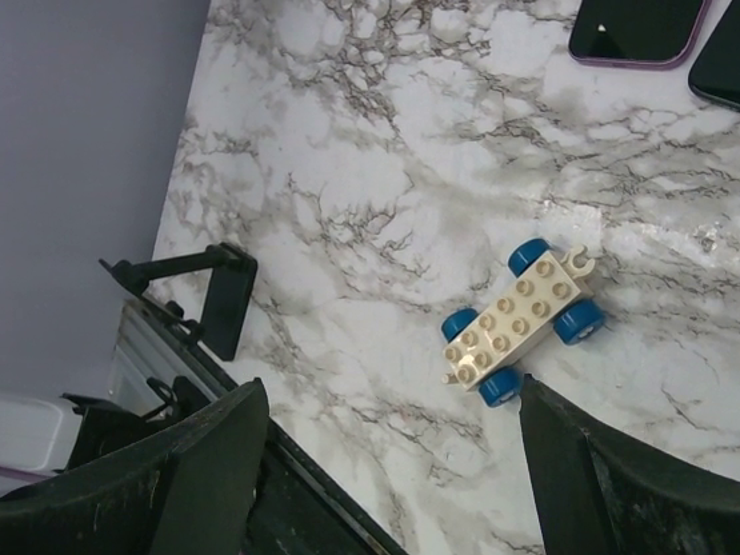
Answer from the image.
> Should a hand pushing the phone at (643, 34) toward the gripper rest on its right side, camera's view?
Yes
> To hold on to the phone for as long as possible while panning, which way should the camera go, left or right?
Right
